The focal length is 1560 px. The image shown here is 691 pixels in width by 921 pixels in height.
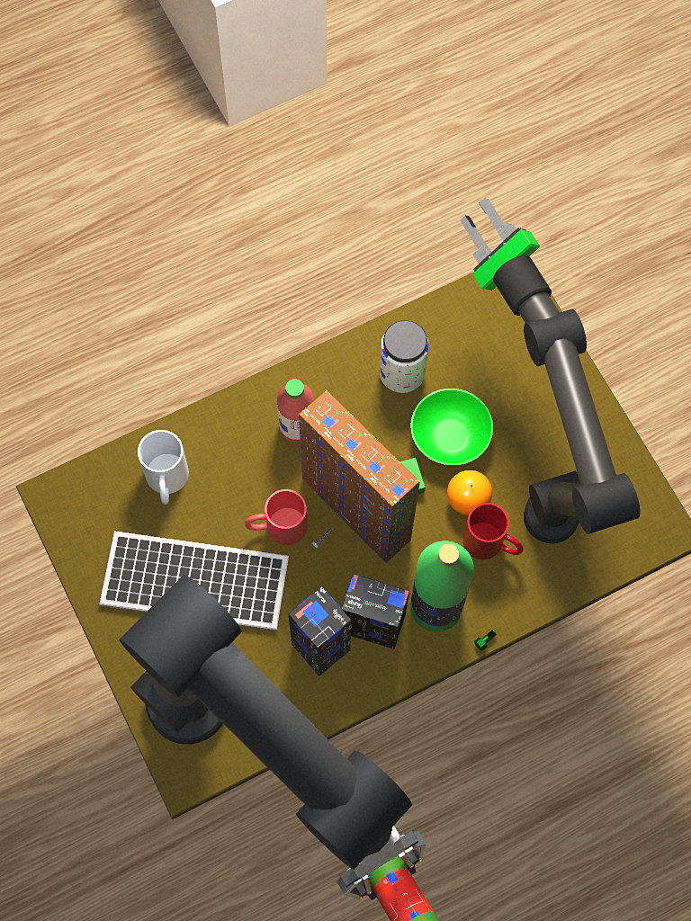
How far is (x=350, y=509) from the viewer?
258.7 cm

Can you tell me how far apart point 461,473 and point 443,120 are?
143.2 centimetres

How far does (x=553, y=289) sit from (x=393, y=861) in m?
1.743

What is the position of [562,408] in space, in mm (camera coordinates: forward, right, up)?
(2384, 332, 79)

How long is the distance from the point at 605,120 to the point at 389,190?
563 mm

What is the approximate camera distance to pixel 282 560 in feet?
8.668

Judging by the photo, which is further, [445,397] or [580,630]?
[580,630]

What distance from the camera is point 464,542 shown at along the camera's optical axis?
264.9 centimetres

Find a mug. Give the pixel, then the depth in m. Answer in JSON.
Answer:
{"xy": [282, 517], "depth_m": 2.679}

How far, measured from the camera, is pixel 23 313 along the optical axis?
3618 mm

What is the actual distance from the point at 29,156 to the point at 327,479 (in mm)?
1595

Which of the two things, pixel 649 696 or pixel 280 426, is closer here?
pixel 280 426

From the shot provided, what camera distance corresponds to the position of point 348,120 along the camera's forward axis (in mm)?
3800

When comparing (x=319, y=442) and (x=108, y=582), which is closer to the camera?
(x=319, y=442)

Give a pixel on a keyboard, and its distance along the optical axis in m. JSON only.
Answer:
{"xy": [208, 564], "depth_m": 2.636}

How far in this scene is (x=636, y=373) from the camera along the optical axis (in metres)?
3.575

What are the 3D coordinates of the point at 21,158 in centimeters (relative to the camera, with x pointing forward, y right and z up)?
(375.8, -78.1, 72.7)

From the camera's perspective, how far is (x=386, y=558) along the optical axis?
8.632ft

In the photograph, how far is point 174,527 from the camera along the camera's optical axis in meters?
2.676
